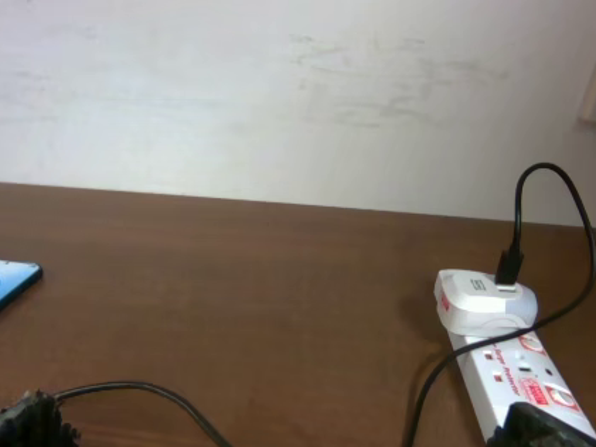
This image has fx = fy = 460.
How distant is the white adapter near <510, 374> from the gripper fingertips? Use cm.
27.8
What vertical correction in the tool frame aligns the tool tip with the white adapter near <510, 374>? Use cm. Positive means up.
-13.8
